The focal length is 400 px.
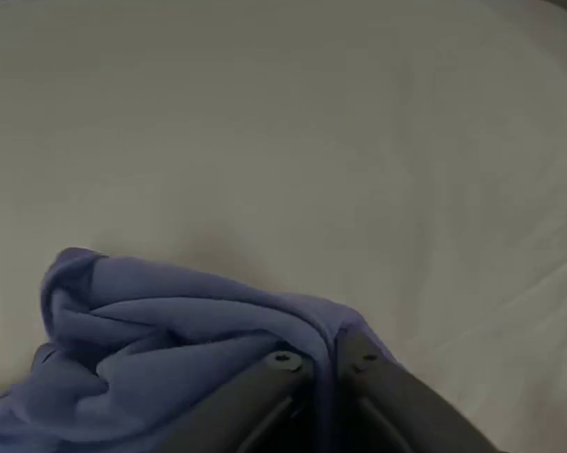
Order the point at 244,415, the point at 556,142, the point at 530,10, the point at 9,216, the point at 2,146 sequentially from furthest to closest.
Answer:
the point at 530,10, the point at 556,142, the point at 2,146, the point at 9,216, the point at 244,415

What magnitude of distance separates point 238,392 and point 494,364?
286 millimetres

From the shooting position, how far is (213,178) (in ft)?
1.242

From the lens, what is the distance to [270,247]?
0.340m

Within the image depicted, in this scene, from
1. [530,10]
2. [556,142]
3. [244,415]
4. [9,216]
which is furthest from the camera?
[530,10]

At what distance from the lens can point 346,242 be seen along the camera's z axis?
13.76 inches

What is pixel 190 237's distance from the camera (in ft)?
1.107

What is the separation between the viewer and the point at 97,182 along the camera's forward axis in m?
0.360

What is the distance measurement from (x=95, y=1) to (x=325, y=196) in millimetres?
600

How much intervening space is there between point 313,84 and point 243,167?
17.6cm

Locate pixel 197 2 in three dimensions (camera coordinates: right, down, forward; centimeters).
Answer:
(-16.3, -39.4, 62.3)

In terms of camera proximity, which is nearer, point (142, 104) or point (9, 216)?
point (9, 216)

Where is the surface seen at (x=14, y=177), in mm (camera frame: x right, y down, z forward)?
(-278, -39, 351)

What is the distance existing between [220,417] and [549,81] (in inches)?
29.59

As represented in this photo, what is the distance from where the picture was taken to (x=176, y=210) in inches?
13.86

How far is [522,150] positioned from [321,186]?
28.6 centimetres

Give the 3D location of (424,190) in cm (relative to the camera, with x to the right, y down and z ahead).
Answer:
(14.7, -3.5, 39.5)

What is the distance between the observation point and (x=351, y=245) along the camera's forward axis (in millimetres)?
348

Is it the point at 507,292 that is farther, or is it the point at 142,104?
the point at 142,104

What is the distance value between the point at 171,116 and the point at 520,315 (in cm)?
41.7

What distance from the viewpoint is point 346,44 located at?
22.17 inches

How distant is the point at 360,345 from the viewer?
0.338 feet

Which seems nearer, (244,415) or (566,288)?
(244,415)
